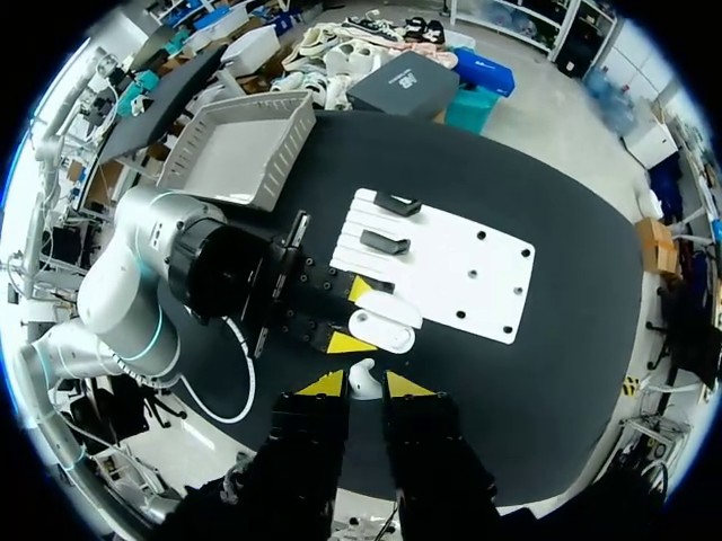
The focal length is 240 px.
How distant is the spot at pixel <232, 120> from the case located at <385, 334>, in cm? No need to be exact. 61
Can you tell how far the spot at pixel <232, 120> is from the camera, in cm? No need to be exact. 41
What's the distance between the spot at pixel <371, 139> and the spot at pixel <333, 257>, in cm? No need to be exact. 23
